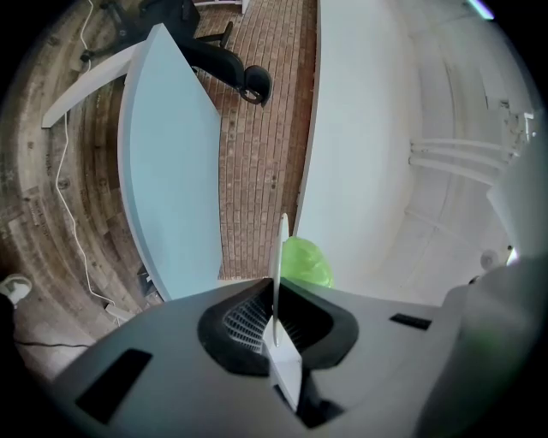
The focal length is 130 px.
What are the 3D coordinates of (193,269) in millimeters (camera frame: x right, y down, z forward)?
(-344, 227, 473)

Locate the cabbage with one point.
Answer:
(306, 261)

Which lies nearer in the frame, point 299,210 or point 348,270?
point 299,210

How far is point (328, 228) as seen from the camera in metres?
1.119

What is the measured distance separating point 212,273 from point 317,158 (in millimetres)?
1084

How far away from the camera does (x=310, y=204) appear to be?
987mm

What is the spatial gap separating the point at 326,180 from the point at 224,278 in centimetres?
139.3

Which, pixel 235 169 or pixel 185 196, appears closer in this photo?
pixel 185 196

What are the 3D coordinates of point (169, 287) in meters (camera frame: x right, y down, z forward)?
(-0.298, 0.202, 0.283)

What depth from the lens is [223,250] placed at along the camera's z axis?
1147 millimetres

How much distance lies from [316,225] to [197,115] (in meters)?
1.075

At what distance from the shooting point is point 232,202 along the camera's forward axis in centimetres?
99.7

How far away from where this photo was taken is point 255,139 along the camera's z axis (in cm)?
85.0

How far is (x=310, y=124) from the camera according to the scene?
2.692 ft

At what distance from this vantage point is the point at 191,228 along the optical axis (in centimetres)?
47.5

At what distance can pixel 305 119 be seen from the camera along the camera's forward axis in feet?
2.779

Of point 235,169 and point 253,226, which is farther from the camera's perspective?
point 253,226

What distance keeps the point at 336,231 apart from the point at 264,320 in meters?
1.226
